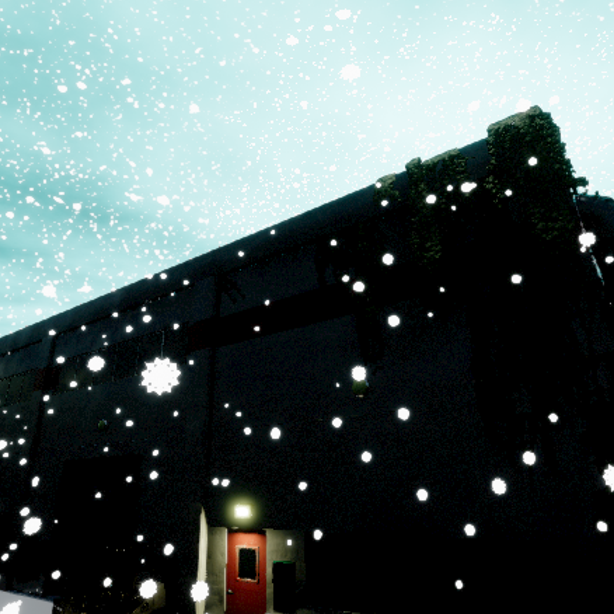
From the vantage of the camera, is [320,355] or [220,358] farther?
[220,358]

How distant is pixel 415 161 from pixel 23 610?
1878 centimetres

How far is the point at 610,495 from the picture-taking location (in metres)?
7.44

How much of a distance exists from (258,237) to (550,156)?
8800 mm

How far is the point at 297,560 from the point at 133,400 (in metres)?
8.75

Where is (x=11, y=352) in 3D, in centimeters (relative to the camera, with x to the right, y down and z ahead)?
(-1525, 216, 2502)

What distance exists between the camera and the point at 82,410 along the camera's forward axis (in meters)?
19.3

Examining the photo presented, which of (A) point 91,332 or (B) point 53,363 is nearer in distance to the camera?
(A) point 91,332

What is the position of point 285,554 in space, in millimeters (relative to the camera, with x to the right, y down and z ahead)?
(-473, 5958, 11699)

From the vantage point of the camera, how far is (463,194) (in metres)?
10.2

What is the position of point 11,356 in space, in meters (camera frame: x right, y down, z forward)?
(-15.15, 2.37, 24.87)

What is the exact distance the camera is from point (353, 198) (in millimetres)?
12371

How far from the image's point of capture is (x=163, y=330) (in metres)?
17.1

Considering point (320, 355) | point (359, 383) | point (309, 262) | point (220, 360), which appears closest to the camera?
point (359, 383)

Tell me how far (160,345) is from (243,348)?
4.49 metres

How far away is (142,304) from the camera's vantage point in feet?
60.0

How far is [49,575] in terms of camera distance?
1806 centimetres

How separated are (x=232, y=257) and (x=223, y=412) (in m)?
4.95

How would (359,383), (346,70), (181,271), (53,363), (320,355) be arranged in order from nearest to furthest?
(346,70)
(359,383)
(320,355)
(181,271)
(53,363)

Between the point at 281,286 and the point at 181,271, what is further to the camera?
the point at 181,271

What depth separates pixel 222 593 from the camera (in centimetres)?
1270

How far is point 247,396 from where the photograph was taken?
44.8ft

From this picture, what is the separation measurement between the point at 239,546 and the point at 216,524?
3.24ft
